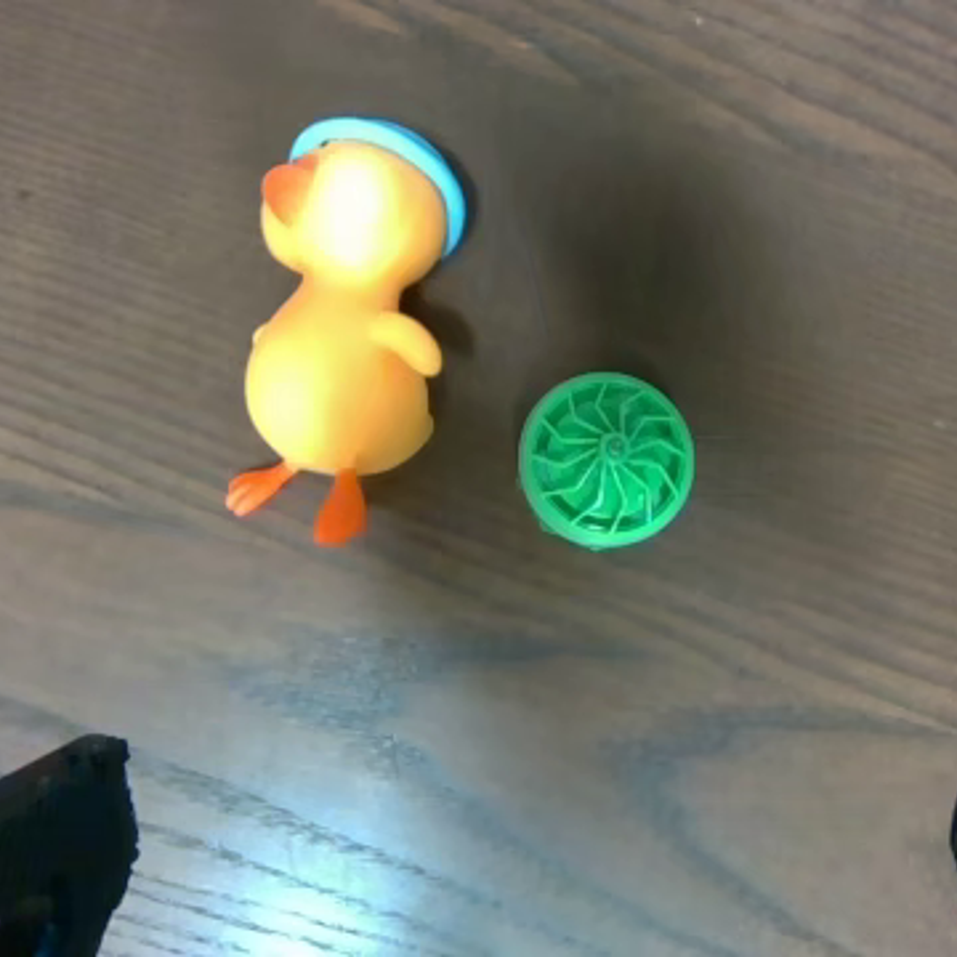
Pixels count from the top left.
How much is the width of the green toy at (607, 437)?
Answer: 5.0 centimeters
